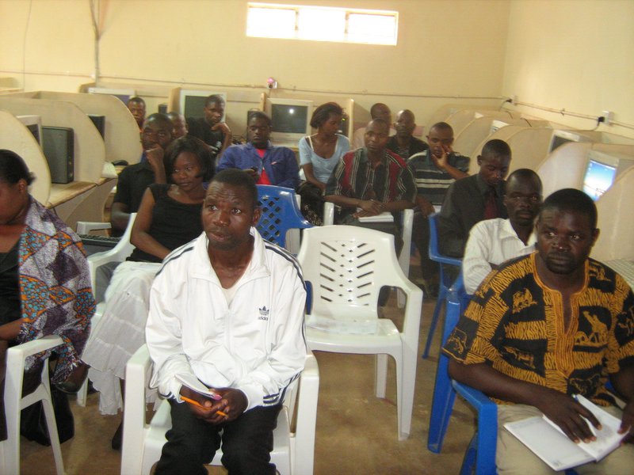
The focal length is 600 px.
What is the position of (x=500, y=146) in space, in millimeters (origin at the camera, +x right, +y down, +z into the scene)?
(874, -436, 2861)

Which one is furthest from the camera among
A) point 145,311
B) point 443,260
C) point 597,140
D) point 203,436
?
point 597,140

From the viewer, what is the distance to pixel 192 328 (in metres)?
1.56

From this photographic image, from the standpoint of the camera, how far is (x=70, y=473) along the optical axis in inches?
76.2

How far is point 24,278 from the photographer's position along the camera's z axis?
68.0 inches

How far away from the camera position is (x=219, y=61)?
21.9 ft

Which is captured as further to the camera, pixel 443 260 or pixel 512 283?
pixel 443 260

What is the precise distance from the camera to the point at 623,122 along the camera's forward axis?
4.03 m

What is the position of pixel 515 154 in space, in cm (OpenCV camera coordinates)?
(131, -55, 397)

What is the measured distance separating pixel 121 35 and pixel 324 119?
371 centimetres

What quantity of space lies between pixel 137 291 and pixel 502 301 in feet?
3.94

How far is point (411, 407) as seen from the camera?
224cm

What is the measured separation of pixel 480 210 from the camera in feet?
9.07

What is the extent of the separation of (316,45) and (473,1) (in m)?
1.77

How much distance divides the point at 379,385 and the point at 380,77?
4.88 meters

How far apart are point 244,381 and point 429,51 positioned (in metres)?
5.90

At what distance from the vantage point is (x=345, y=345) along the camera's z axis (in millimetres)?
2129

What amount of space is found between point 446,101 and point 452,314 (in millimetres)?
5134

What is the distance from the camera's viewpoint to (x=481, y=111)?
5.89m

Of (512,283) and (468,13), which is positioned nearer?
(512,283)

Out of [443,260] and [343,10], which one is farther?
[343,10]

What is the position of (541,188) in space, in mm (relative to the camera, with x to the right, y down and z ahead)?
(876, -193, 2342)

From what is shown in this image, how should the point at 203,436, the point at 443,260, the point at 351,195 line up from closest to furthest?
1. the point at 203,436
2. the point at 443,260
3. the point at 351,195
